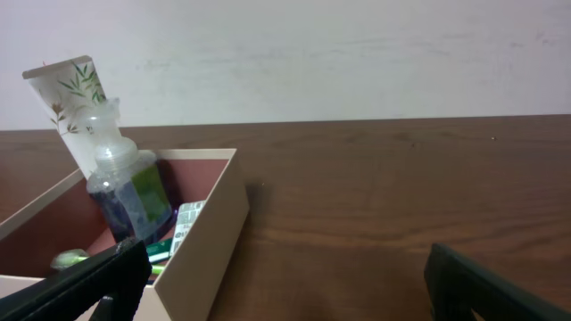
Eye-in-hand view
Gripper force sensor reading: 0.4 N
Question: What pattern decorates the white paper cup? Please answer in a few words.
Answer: Green and brown leaves

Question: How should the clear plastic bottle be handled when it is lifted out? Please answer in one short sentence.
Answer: Grasp it gently around its body and keep it upright while lifting.

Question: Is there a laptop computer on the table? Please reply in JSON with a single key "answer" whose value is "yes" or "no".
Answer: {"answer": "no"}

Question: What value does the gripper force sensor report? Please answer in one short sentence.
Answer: The gripper force sensor reports 0.4 N.

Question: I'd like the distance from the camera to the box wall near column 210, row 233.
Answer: Close to 269 millimetres.

